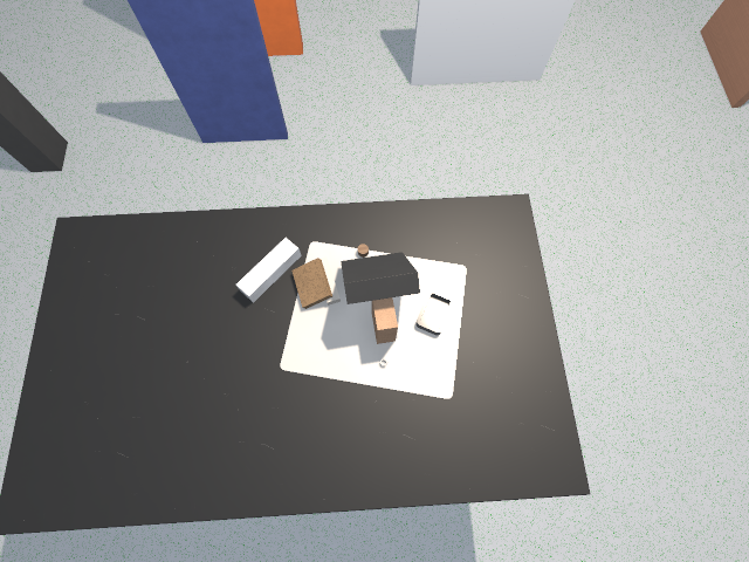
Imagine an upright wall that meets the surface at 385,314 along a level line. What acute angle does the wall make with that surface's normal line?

~0 deg

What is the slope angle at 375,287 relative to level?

~37 deg

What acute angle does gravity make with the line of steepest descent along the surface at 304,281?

~68 deg

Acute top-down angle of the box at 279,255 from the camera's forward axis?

~40 deg

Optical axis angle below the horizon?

~69 deg

